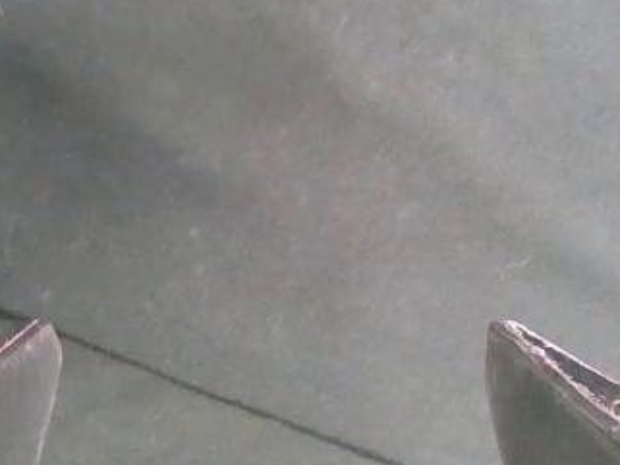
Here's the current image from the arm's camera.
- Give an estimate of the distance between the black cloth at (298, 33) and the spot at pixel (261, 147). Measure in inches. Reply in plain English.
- The distance is about 1.2in.
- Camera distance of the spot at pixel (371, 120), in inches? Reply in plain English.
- Maybe 8.3in.
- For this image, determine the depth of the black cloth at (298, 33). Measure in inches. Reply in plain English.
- Its depth is about 7.6in.
